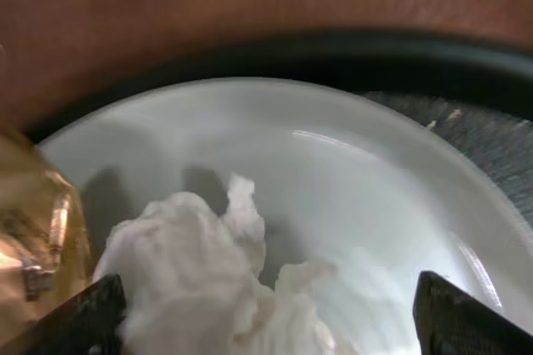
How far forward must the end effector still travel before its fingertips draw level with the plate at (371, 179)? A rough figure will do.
The approach-axis offset between the TCP and the plate at (371, 179) is 2 inches.
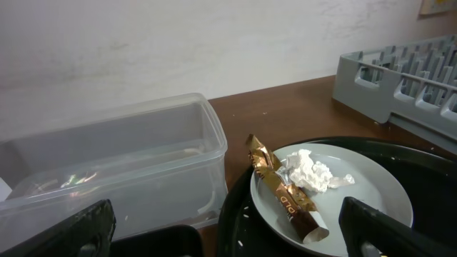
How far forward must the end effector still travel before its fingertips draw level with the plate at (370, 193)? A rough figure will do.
The approach-axis offset between the TCP and the plate at (370, 193) is 7 inches.
